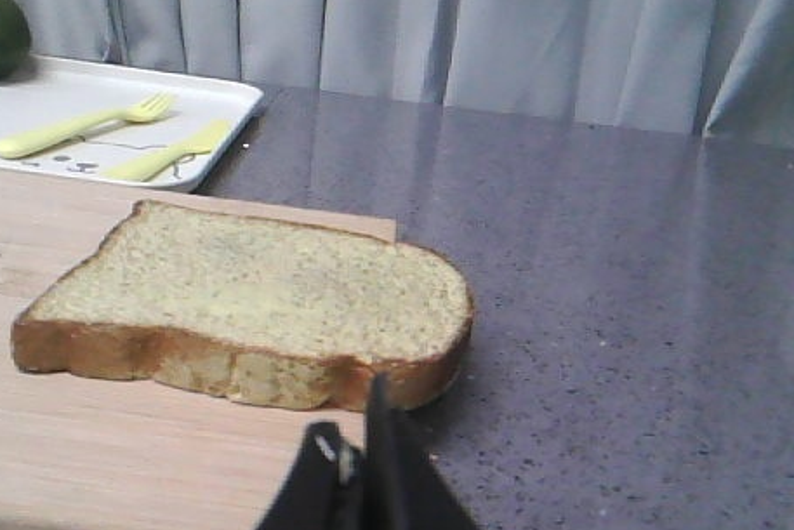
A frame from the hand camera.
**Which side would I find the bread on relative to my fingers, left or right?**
left

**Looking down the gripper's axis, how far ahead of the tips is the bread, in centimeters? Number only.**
16.3

